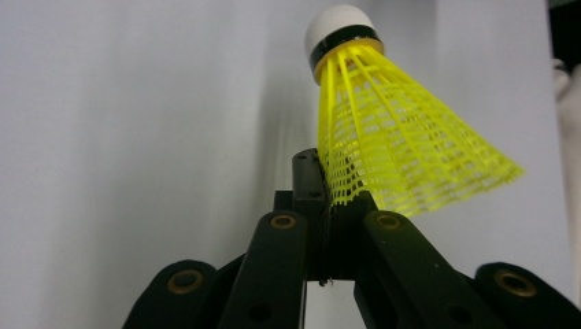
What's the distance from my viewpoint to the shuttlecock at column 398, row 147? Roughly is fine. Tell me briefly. Roughly 88 millimeters.
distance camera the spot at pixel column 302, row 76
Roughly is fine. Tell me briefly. 168 millimeters, roughly.
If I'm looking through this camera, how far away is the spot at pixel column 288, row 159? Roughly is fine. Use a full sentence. The camera is 159 millimeters from the spot at pixel column 288, row 159.
